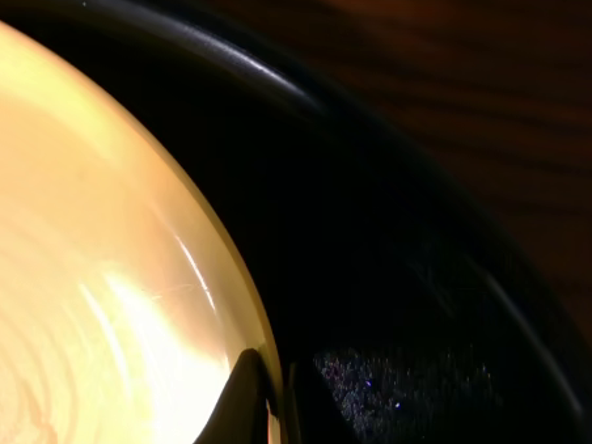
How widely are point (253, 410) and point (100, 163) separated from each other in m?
0.06

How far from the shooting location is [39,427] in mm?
104

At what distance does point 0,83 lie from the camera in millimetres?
87

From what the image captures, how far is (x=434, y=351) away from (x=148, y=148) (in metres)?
0.08

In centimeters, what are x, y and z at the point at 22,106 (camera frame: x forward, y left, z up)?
(8.8, 6.0, 2.5)

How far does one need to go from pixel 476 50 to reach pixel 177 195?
0.07 metres

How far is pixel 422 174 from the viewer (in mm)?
96

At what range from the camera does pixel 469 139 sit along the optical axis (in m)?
0.10

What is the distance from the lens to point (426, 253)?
0.10m

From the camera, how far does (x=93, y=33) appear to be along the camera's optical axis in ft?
0.29

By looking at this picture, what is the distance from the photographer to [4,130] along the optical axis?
8.9 cm

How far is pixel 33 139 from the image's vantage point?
89 millimetres

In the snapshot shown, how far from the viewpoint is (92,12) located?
87 millimetres

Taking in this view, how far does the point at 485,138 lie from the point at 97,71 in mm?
86

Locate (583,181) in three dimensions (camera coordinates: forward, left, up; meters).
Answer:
(0.099, -0.064, 0.009)

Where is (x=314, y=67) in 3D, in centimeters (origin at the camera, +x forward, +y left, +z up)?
(9.1, -0.4, 3.3)
